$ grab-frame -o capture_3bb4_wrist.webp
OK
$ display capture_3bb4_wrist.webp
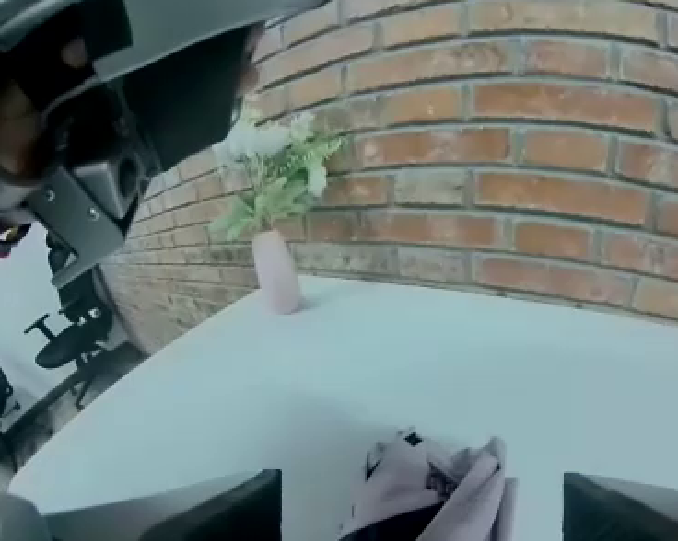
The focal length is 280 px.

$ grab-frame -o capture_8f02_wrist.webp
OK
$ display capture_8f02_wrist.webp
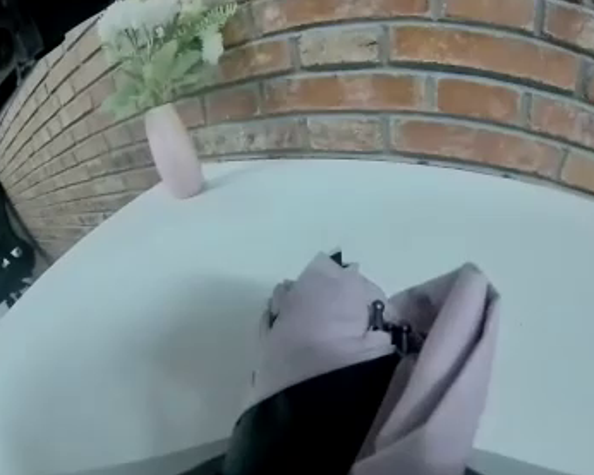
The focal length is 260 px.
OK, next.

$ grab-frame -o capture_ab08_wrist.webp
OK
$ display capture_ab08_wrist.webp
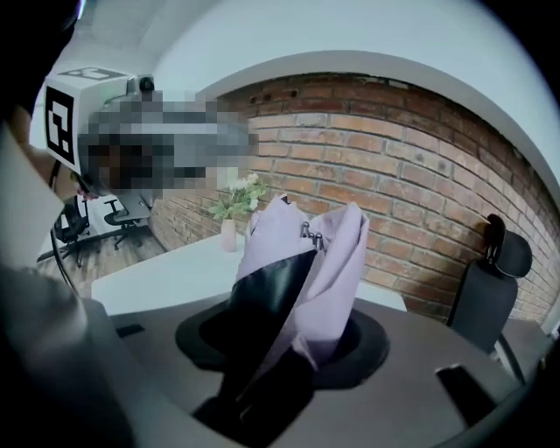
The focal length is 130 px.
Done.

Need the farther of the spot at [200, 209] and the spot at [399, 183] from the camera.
spot at [200, 209]

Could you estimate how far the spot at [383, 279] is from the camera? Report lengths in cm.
38

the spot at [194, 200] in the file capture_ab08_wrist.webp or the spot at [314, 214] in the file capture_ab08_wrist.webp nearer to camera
spot at [314, 214] in the file capture_ab08_wrist.webp

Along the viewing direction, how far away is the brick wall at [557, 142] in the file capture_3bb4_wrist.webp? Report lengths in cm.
27

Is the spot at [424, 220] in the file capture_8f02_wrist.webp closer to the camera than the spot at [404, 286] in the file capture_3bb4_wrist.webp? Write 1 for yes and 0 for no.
1

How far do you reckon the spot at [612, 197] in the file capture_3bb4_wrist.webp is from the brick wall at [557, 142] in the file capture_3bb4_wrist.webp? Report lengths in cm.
10

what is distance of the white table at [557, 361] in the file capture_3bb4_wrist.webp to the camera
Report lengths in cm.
22

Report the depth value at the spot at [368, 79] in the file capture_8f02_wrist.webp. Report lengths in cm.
32

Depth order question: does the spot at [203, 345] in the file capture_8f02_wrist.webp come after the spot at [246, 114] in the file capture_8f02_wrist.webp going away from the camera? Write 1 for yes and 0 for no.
0

